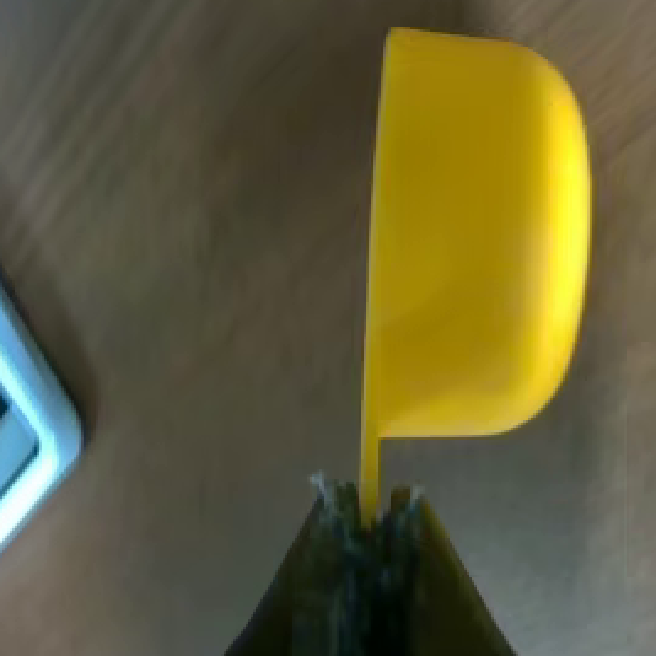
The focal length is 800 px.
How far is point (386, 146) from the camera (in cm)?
10.7
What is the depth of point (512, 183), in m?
0.109
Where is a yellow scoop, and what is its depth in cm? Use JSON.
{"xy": [480, 210], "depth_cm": 10.7}
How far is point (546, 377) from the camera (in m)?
0.111
